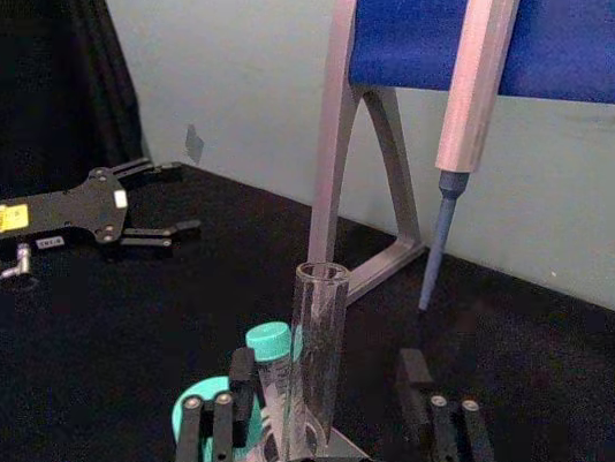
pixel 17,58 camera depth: 825 millimetres
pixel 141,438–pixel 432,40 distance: 336 millimetres
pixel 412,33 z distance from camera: 305 millimetres
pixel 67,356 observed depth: 404 millimetres
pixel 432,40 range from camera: 295 millimetres
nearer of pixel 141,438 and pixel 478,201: Pixel 141,438
